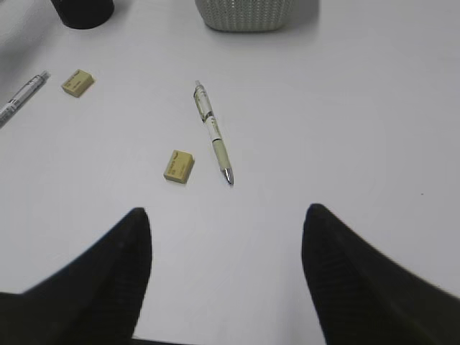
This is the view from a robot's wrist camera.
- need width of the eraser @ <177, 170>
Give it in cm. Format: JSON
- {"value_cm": 2.4}
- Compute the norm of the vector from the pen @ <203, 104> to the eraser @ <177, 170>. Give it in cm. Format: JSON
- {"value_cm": 9.3}
